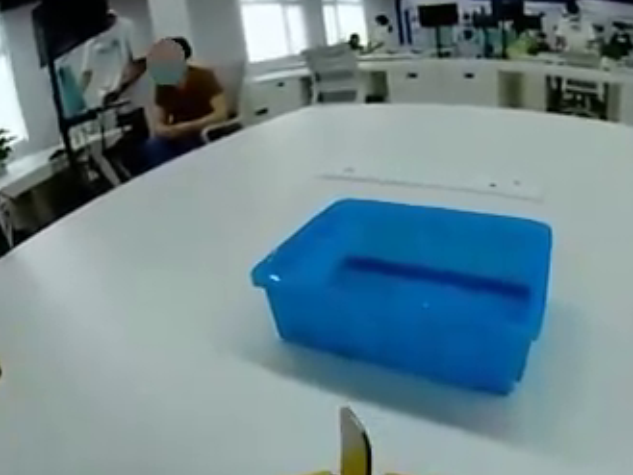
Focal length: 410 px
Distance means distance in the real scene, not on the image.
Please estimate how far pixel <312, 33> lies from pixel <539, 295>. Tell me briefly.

Somewhere around 5.802 meters.

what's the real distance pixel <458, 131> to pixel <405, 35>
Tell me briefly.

Roughly 5.421 meters in a straight line.

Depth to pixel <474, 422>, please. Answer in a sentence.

That's 0.182 meters.

